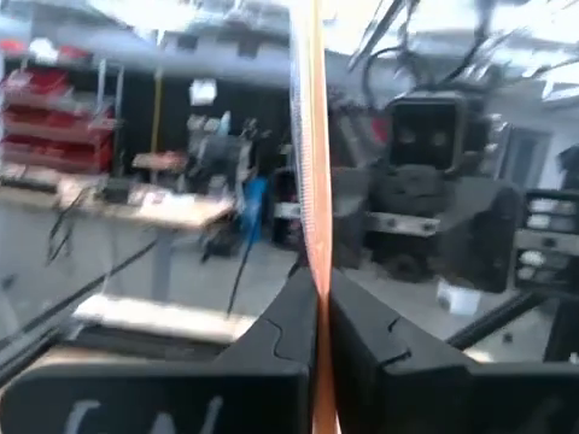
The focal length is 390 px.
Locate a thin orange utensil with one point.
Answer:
(310,169)

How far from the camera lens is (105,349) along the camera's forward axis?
56.1 cm

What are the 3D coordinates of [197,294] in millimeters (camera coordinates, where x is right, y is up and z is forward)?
(-609, -512, 2554)

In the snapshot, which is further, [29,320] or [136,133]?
[136,133]

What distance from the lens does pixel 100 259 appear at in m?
3.09

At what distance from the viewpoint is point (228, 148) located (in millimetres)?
3222

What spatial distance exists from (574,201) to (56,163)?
4.59 metres

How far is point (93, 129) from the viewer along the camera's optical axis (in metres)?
3.99

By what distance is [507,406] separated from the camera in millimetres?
34

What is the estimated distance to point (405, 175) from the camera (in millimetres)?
240

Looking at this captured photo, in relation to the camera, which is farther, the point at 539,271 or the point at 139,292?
the point at 139,292

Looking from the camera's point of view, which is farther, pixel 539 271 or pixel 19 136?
pixel 19 136

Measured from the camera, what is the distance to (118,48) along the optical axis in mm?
4023

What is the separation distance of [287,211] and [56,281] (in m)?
2.89

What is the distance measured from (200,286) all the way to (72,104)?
2.63m

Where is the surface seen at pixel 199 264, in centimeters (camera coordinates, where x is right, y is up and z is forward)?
(-71.7, -38.0, 309.6)

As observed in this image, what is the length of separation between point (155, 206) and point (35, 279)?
4.543 feet

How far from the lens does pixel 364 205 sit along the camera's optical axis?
0.794 feet
